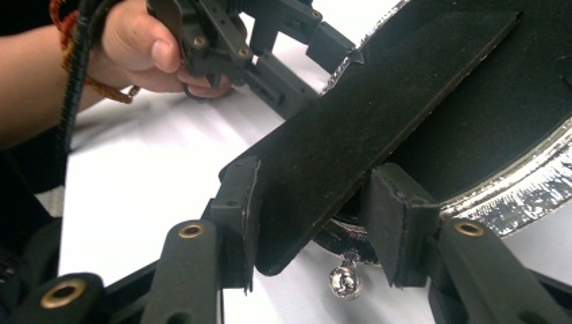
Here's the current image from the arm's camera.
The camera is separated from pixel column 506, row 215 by 2.9 in.
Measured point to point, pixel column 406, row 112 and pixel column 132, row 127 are 9.7 in apart.
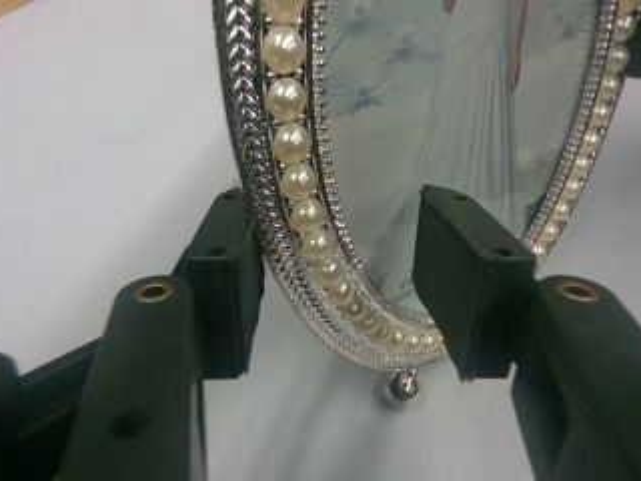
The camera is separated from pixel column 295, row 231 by 3.4 in.
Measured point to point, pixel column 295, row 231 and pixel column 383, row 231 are 1.1 in apart.
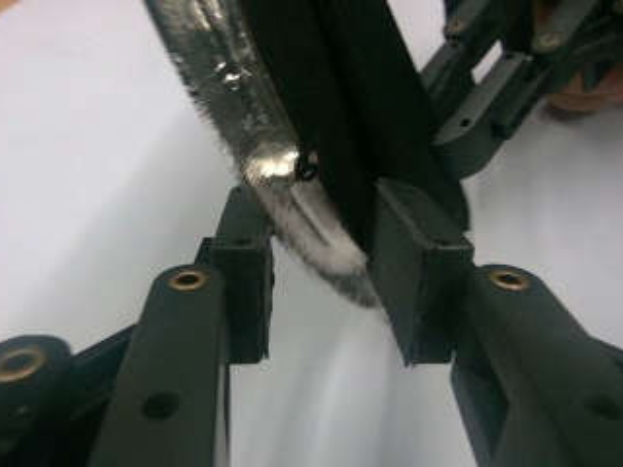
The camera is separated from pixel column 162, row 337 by 2.4 in.
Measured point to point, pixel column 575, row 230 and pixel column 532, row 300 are 5.5 in apart.
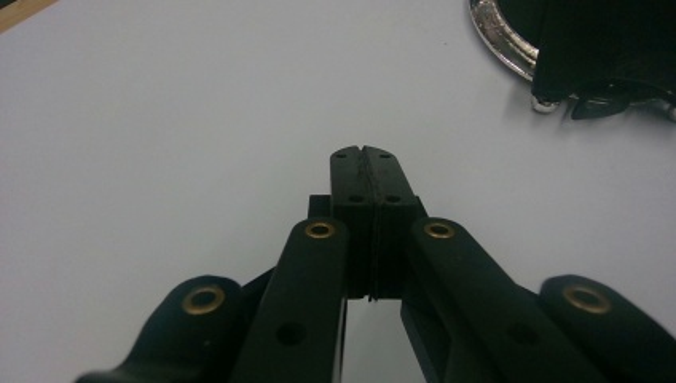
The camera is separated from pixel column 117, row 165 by 6.7 in.
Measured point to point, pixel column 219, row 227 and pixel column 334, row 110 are 3.1 in apart.
